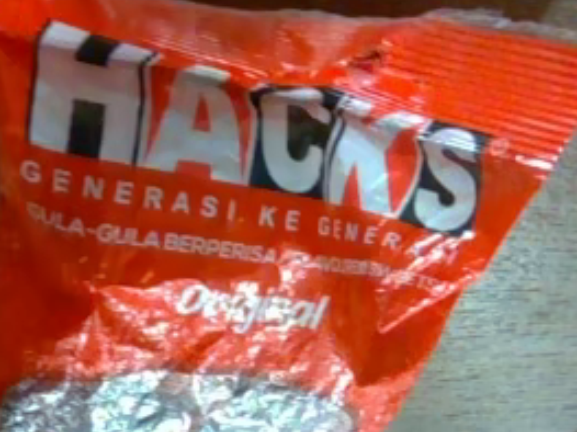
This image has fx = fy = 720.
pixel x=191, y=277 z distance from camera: 116 millimeters.
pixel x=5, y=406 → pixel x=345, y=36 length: 86 millimeters.
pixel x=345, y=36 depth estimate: 117 millimeters.
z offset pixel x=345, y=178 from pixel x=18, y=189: 22 millimeters.
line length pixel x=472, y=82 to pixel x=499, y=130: 13 millimeters.
